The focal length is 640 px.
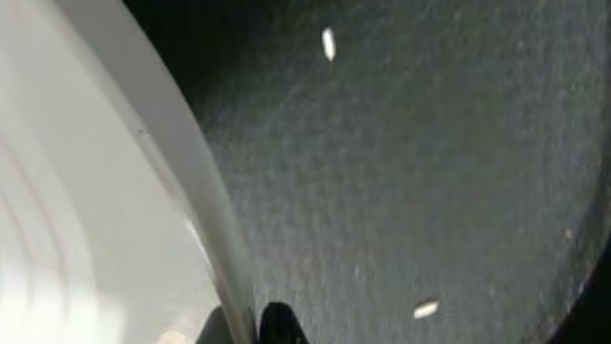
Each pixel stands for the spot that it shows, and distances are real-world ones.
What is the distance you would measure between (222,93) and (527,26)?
2.91 inches

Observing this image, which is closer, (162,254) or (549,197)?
(162,254)

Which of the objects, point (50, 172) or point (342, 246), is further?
point (342, 246)

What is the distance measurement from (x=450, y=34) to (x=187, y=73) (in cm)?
6.4

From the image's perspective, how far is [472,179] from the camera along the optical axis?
0.169 m

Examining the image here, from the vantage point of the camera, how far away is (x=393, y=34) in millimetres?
149

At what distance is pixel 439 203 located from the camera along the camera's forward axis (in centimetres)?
17.3

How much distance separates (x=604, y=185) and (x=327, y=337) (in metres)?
0.090

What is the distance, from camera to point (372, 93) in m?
0.158

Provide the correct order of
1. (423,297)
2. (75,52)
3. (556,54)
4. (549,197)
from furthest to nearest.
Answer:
(423,297), (549,197), (556,54), (75,52)

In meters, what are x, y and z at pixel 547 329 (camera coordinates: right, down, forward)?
(0.069, 0.045, 0.194)

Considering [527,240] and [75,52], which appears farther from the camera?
[527,240]

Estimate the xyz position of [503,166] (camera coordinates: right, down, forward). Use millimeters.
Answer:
(50, -2, 166)

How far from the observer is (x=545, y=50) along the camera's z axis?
0.491 feet

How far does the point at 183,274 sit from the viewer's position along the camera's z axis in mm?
100

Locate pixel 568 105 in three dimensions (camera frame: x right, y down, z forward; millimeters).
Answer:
(63, -16, 157)

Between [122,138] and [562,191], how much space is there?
12.0 cm

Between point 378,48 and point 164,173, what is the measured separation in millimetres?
77

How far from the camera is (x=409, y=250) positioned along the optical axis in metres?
0.182

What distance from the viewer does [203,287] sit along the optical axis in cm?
10.0

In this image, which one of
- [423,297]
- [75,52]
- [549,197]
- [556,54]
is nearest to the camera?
[75,52]

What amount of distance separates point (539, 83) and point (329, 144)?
0.053 meters

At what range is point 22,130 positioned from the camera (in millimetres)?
98
